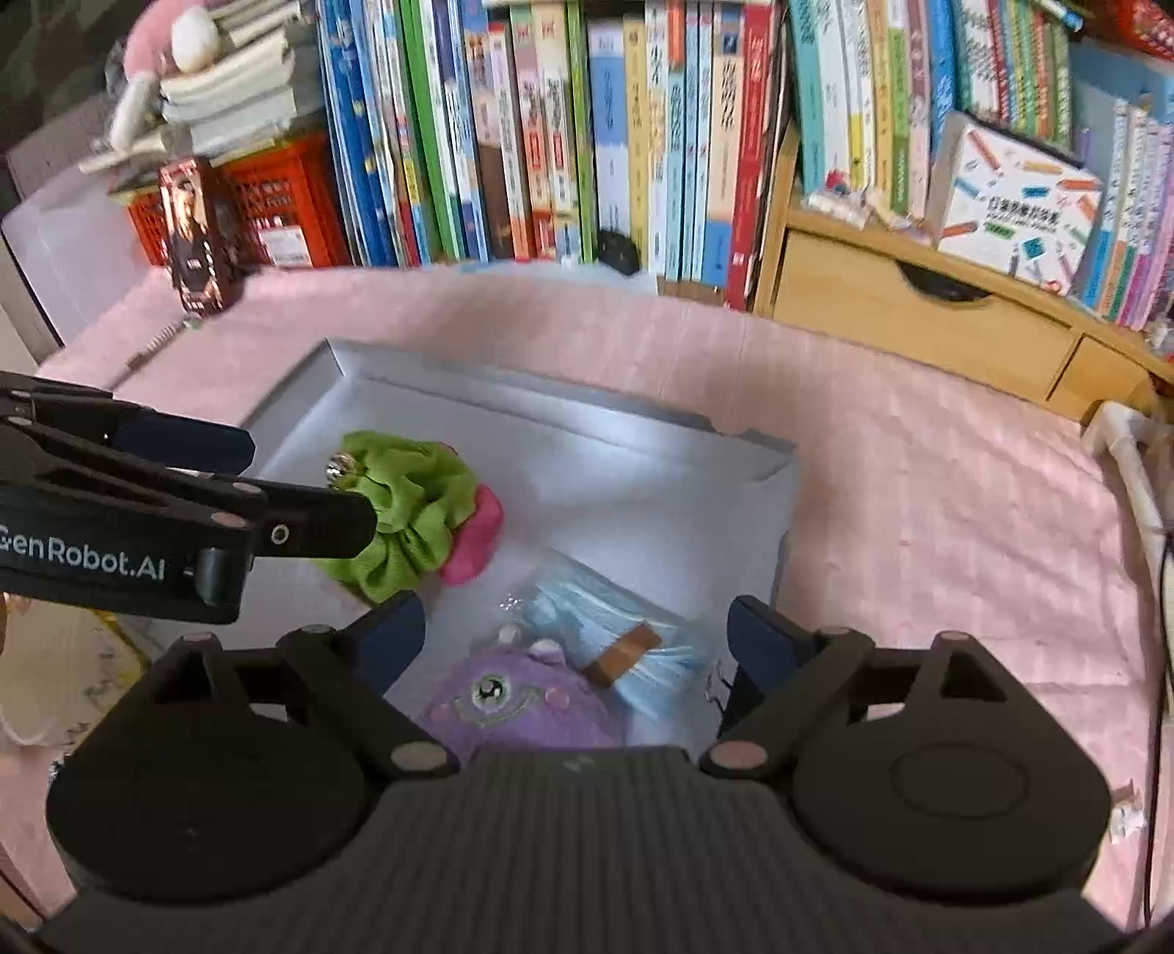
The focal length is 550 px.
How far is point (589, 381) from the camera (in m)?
0.34
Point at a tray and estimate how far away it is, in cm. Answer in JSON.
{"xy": [551, 412], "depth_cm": 29.8}
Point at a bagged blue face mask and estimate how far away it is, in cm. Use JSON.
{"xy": [610, 617], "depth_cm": 22.0}
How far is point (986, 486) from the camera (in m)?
0.27
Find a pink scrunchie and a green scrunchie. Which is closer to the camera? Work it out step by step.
Pink scrunchie: pixel (478, 536), depth ~ 23.4 cm
Green scrunchie: pixel (412, 514), depth ~ 20.8 cm
Comparison: 20.8 < 23.4
Closer: green scrunchie
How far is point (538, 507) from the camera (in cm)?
27.0
